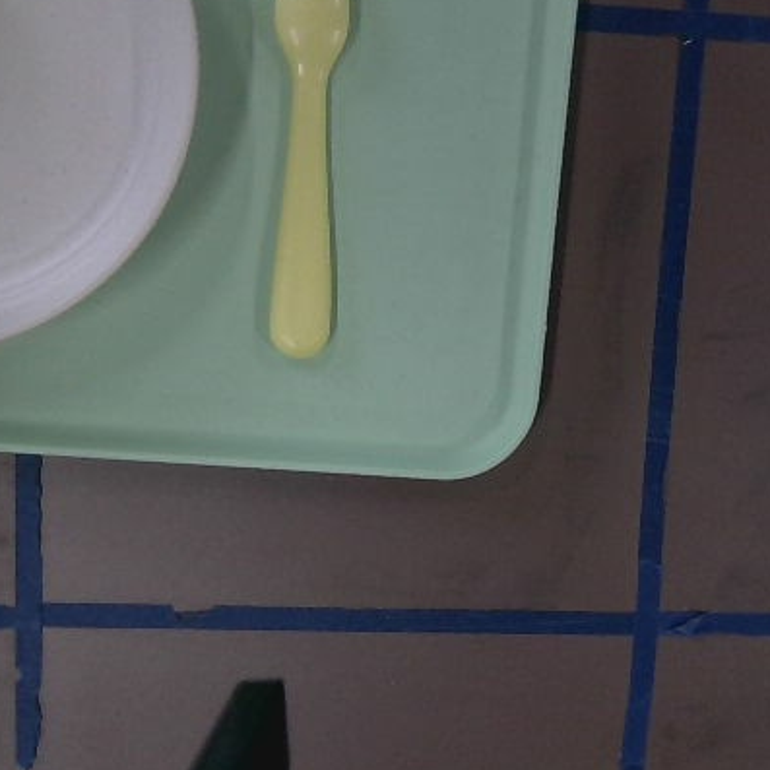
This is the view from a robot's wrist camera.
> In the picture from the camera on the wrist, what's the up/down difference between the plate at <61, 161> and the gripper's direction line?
Up: 11.8 cm.
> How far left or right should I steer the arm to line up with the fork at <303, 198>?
Left: 7.6 cm.
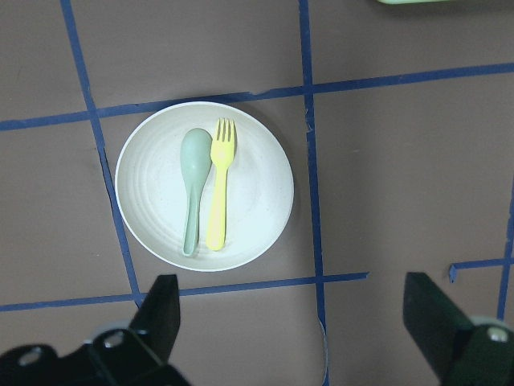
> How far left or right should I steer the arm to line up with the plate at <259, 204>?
Left: 2.3 cm.
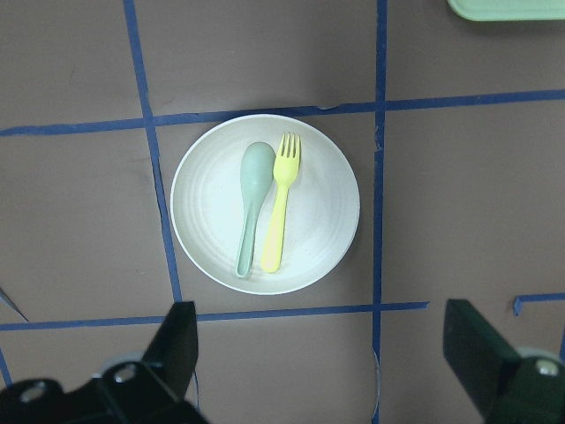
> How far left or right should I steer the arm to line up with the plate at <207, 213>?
Left: 11.0 cm.
